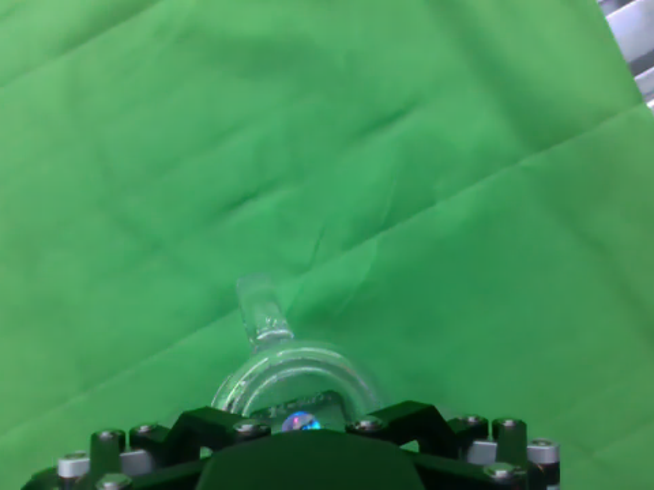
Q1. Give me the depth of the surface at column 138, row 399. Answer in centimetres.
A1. approx. 36.6 cm

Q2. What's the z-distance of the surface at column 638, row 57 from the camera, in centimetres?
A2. approx. 36.3 cm

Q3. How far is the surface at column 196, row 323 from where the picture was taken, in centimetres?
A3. approx. 36.5 cm

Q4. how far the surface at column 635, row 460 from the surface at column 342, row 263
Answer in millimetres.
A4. approx. 211 mm

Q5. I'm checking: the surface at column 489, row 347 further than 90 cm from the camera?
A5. no

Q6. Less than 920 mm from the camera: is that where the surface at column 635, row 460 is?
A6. yes

